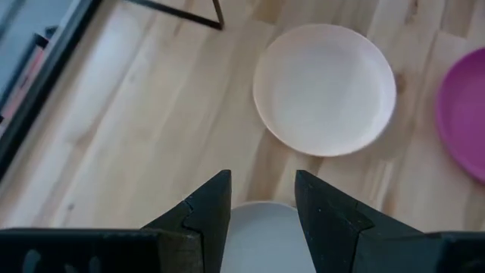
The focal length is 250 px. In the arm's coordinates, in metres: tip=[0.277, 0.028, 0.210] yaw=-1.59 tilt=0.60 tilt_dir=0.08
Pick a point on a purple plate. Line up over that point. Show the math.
Purple plate: at (460, 98)
Going straight down, the gripper lands at: (263, 193)
Gap right in the picture ≈ 0.270 m
Gap up in the picture ≈ 0.123 m
Picture right, in the arm's axes = (cos(yaw), sin(yaw)) = (cos(-1.59), sin(-1.59)) = (-0.019, -1.000)
Picture up, in the arm's axes = (-sin(yaw), cos(yaw)) = (1.000, -0.019)
Move = gap right × picture right + gap up × picture up = 0.270 × (-0.019, -1.000) + 0.123 × (1.000, -0.019) = (0.118, -0.272) m
Target = tip + move = (0.277, 0.028) + (0.118, -0.272) = (0.395, -0.244) m
Distance to move = √(0.118² + (-0.272)²) = 0.296 m
Already lined up (within 0.02 m)? 0.296 ≥ 0.02, so no
